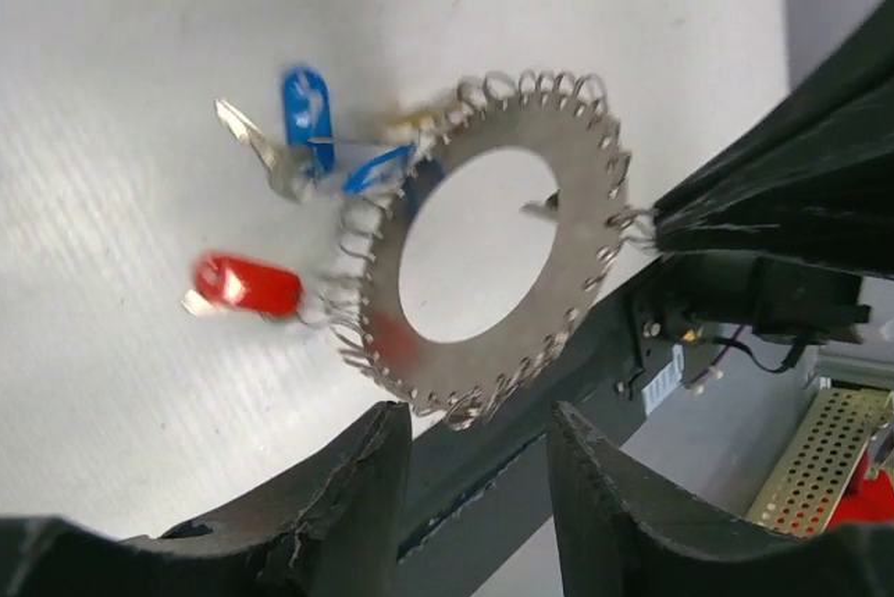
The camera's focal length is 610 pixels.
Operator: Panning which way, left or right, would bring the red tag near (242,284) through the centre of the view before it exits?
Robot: Left.
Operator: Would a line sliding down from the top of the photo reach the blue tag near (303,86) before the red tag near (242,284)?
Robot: Yes.
